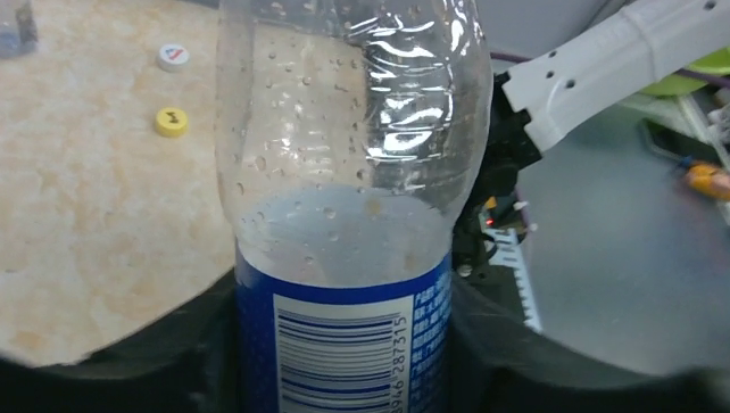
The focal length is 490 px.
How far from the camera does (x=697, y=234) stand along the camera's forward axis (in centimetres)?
68.2

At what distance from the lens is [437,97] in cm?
8.3

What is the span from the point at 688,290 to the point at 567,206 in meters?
0.174

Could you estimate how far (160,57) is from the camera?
0.511 metres

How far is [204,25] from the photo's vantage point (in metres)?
0.576

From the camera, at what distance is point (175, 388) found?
0.063 m

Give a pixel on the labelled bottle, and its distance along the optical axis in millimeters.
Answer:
(343, 216), 80 millimeters

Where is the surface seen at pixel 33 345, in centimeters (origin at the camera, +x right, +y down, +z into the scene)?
(-23.4, 9.8, 33.3)

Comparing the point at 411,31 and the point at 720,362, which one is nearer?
the point at 411,31

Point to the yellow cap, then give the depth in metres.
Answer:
(172, 120), 0.472 metres

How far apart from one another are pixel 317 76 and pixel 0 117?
0.467 metres

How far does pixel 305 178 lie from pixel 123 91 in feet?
1.567

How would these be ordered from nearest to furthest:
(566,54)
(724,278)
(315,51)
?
(315,51)
(566,54)
(724,278)

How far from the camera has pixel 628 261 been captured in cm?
60.2

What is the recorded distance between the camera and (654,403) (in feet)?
0.133

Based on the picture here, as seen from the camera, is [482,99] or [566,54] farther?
[566,54]

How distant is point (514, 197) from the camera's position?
23.15 inches

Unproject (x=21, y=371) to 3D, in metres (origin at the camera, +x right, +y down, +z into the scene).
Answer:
(-0.027, 0.013, 0.038)

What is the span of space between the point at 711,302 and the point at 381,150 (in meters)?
0.691
